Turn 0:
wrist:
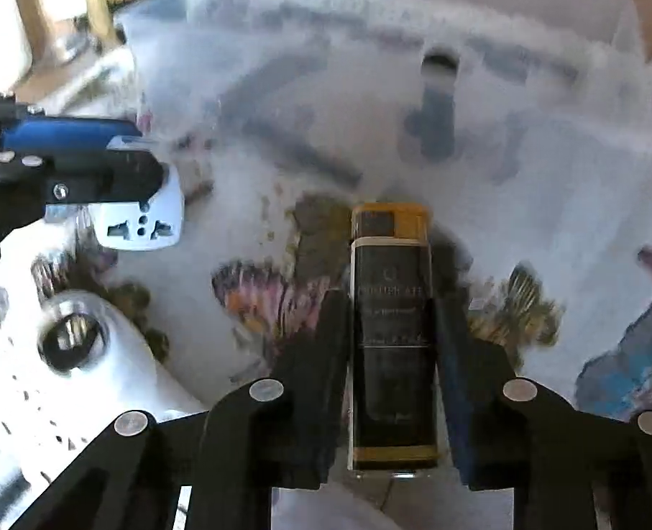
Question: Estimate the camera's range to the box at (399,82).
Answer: 0.256 m.

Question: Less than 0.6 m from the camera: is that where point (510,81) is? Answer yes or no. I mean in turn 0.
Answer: Yes.

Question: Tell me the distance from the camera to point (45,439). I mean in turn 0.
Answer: 0.138 m.

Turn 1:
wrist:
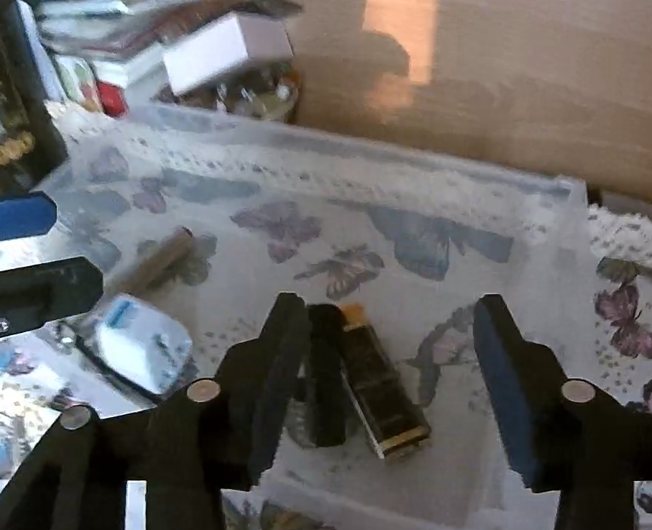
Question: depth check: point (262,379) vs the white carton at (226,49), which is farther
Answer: The white carton at (226,49).

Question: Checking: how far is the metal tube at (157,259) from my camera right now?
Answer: 0.248 m.

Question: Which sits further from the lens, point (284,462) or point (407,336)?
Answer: Point (407,336).

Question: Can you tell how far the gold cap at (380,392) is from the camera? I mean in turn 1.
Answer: 0.183 m.

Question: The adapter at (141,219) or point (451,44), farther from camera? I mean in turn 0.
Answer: Point (451,44).

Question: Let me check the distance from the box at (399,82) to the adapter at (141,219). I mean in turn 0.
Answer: 0.178 m.

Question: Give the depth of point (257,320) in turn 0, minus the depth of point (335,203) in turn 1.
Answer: -0.114 m.

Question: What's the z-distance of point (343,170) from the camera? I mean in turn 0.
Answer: 0.209 m.

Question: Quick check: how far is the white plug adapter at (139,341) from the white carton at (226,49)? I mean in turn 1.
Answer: 0.195 m.

